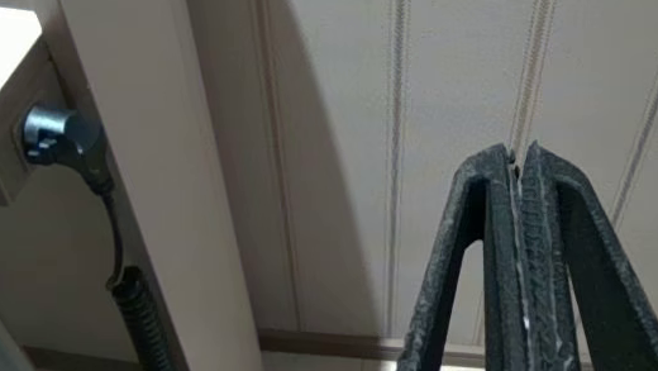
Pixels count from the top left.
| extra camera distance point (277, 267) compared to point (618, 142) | 0.297 metres |
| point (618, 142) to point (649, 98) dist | 0.063 metres |
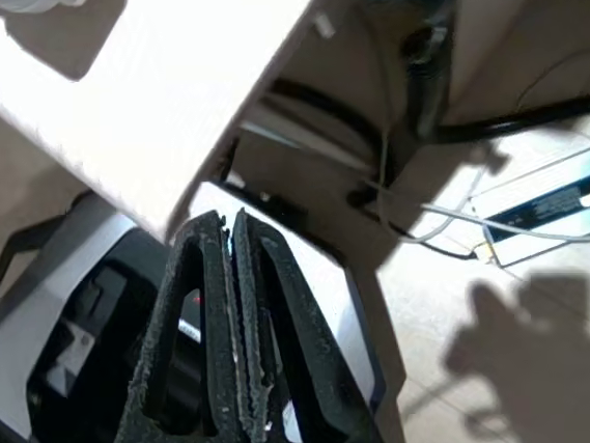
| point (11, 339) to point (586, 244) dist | 0.754 metres |
